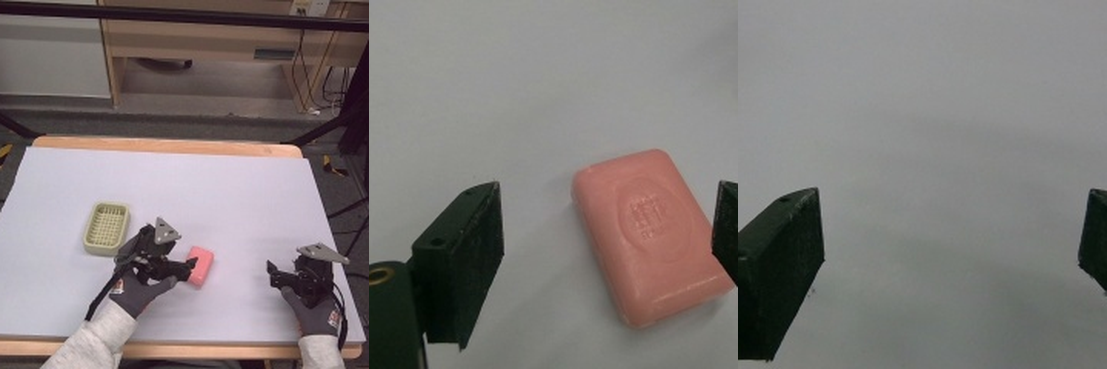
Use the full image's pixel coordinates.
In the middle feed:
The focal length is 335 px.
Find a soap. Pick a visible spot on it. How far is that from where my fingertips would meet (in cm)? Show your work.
Where the fingertips would meet: pixel (602, 206), depth ≈ 11.4 cm
Soap: pixel (647, 231), depth ≈ 14.5 cm
Forward = object depth − fingertip depth = 14.5 − 11.4 = 3.1 cm
Right of the fingertips ≈ 2.3 cm
Down from the fingertips ≈ 1.3 cm
Straight-line distance = √(forward² + right² + down²) = √(3.1² + 2.3² + 1.3²) = 4.1 cm
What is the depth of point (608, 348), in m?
0.145
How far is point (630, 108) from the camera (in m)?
0.221
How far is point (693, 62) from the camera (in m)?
0.249
